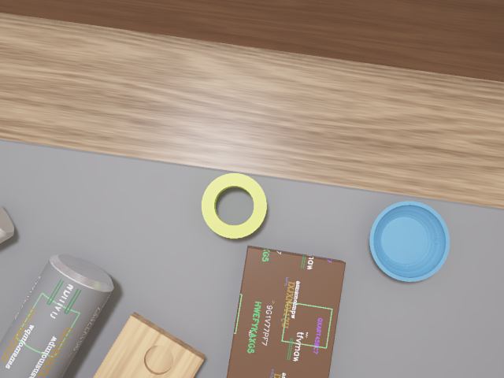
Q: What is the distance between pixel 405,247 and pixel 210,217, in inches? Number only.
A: 6.4
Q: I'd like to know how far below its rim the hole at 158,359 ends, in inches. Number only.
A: 0.2
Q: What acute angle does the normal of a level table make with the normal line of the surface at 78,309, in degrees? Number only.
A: 36
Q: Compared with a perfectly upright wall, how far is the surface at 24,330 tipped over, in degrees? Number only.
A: 69
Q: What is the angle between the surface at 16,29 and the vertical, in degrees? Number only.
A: 90
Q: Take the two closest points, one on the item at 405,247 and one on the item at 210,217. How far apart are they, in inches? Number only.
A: 3.4
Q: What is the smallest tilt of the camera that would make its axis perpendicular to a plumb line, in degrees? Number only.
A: 87
